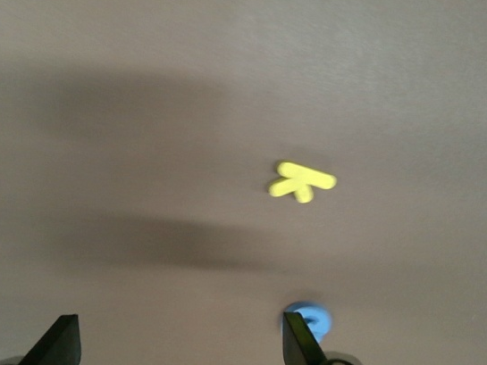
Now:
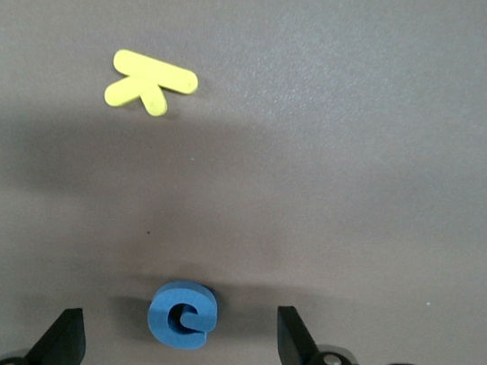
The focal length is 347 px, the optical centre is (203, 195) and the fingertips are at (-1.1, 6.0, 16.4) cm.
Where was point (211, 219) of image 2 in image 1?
[332, 265]
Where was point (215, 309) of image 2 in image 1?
[330, 321]
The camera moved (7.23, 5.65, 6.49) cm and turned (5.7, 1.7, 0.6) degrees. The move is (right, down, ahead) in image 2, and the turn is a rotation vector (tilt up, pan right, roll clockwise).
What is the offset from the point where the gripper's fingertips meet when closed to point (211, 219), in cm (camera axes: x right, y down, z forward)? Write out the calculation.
In image 1: (332, 265)
Lens distortion: small
With the camera's turn undone = (332, 265) rotated by (-5.7, -1.7, -0.6) degrees = (324, 299)
Parallax in x = 324 - 211 = 113 px
Pixels from centre = 324 - 203 = 121 px
Depth = (focal length * move right - pixels from centre * move ahead) / parallax = (347 * 7.23 - 121 * 6.49) / 113 = (2508.81 - 785.29) / 113 = 1723.52 / 113 = 15.3 cm
Right of the camera = (x - centre x) * depth / focal length = (211 - 203) * 15.3 / 347 = 0.4 cm
Down from the camera = (y - centre y) * depth / focal length = (219 - 195) * 15.3 / 347 = 1.1 cm
Offset = (right, down, depth) - fingertips = (0.4, 1.1, 15.3) - (-1.1, 6.0, 16.4) = (1.5, -4.9, -1.1) cm
Between the fingers? no
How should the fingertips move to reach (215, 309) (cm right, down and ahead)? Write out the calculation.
In image 1: (330, 321)
Lens distortion: small
With the camera's turn undone = (330, 321) rotated by (-5.7, -1.7, -0.6) degrees = (325, 359)
Parallax in x = 325 - 215 = 110 px
Pixels from centre = 325 - 203 = 122 px
Depth = (focal length * move right - pixels from centre * move ahead) / parallax = (347 * 7.23 - 122 * 6.49) / 110 = (2508.81 - 791.78) / 110 = 1717.03 / 110 = 15.6 cm
Right of the camera = (x - centre x) * depth / focal length = (215 - 203) * 15.6 / 347 = 0.5 cm
Down from the camera = (y - centre y) * depth / focal length = (309 - 195) * 15.6 / 347 = 5.1 cm
Offset = (right, down, depth) - fingertips = (0.5, 5.1, 15.6) - (-1.1, 6.0, 16.4) = (1.6, -0.9, -0.8) cm
Between the fingers? yes
